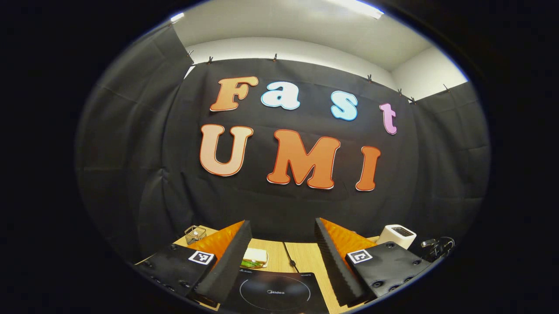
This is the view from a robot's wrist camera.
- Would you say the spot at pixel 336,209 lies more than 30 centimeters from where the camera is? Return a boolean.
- true
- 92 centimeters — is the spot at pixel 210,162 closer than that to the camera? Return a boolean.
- true
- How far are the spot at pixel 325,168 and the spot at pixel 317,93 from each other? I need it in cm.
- 51.6 centimeters
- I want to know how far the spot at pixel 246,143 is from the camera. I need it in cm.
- 71.1 centimeters
